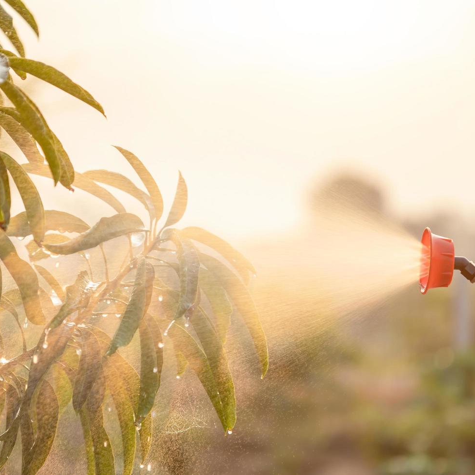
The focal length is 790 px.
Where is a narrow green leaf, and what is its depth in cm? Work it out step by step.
Location: (241, 306)
Edge pixels: (205, 254), (266, 371)
Span in pixels = √((266 − 205)² + (371 − 254)²) = 132 px
True span ≈ 13.5 cm
Depth = focal length × true span / span in pixels = 790 × 13.5 / 132 = 80.8 cm
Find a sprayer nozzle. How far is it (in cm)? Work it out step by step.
Location: (436, 261)
Edge pixels: (435, 286), (436, 234)
Span in pixels = √((436 − 435)² + (286 − 234)²) = 52 px
True span ≈ 5.4 cm
Depth = focal length × true span / span in pixels = 790 × 5.4 / 52 = 82.0 cm
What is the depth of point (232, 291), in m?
0.799
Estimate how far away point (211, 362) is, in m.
0.788
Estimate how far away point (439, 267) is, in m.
0.806
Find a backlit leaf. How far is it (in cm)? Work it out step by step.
Location: (99, 233)
Edge pixels: (50, 251), (139, 218)
Span in pixels = √((139 − 50)² + (251 − 218)²) = 95 px
True span ≈ 8.9 cm
Depth = focal length × true span / span in pixels = 790 × 8.9 / 95 = 74.0 cm
